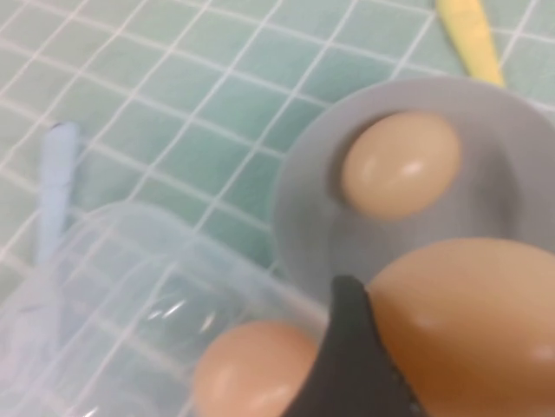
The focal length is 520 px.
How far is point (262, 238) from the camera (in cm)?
23.5
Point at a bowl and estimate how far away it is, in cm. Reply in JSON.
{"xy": [499, 195], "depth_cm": 21.8}
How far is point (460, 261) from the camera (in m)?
0.102
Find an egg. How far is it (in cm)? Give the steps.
Location: (401, 164)
Opposite edges: (356, 209), (446, 119)
Size in the image = sqrt((446 - 356)**2 + (209 - 119)**2) = 127 px
True size ~ 5.2 cm
Distance = focal length * true size / size in the image = 520 * 5.2 / 127 = 21.3 cm
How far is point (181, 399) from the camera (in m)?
0.211
